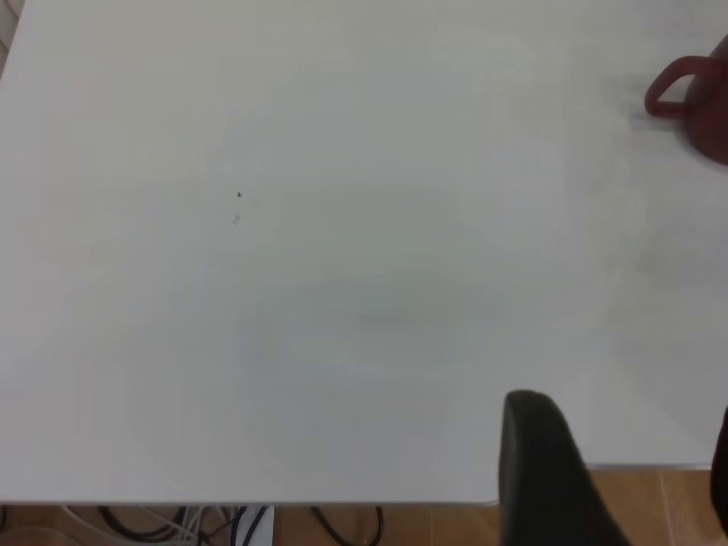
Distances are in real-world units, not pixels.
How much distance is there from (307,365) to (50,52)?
369 mm

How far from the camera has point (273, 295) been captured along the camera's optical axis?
0.51m

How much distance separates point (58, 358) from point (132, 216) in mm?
120

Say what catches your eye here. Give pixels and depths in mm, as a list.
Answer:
- red cup [687,98]: 552 mm

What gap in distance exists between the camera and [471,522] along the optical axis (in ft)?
4.13

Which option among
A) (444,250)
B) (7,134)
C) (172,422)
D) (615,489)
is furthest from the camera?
(615,489)

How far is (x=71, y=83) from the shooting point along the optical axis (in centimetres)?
59.6

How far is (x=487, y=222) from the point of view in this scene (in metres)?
0.54

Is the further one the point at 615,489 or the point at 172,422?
the point at 615,489

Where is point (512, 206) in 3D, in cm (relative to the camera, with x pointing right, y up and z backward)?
(10.9, 5.8, -54.1)

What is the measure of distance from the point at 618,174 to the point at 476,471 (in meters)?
0.26

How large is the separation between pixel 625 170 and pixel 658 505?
3.035 feet

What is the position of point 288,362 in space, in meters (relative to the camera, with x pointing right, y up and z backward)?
(-0.059, -0.057, -0.490)

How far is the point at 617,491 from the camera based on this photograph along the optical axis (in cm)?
127.9

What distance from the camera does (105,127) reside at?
0.58 m

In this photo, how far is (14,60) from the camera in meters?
0.61

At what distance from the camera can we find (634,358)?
19.21 inches

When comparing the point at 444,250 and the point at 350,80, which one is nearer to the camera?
the point at 444,250
